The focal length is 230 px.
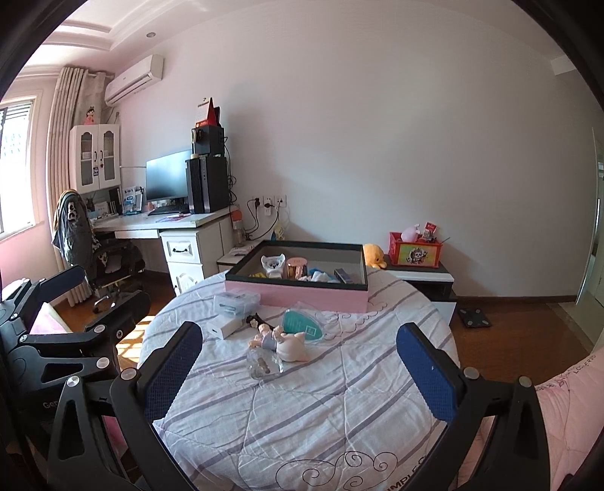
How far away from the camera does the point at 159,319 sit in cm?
38.4

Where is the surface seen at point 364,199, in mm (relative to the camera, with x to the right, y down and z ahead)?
(442, -396, 1472)

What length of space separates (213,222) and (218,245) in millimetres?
155

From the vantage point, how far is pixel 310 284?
415mm

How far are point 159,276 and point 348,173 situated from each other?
2.05 metres

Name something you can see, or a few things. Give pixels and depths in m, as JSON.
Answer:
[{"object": "white charger", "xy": [225, 327], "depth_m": 0.352}, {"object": "striped cloth", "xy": [321, 408], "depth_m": 0.226}, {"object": "teal heart-shaped case", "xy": [302, 323], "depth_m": 0.342}, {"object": "white desk", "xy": [189, 227], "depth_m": 1.207}, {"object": "red box", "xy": [415, 255], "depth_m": 1.315}, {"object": "copper cup", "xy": [295, 267], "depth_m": 0.494}]

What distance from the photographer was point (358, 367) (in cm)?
28.6

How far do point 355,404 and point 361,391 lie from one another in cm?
2.3

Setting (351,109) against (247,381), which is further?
(351,109)

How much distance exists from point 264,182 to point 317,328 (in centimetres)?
141.7

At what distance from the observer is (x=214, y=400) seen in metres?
0.23

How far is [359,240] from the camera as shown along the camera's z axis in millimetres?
1571

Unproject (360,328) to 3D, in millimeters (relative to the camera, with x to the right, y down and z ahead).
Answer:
(105, 116, 367)

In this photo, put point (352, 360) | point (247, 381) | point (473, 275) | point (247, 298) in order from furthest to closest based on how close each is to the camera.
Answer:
point (473, 275)
point (247, 298)
point (352, 360)
point (247, 381)

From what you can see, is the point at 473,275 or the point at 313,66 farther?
the point at 473,275

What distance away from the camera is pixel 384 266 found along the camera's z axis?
1.31 meters

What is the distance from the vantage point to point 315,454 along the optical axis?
0.17 metres

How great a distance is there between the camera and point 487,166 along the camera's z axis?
117.0 cm
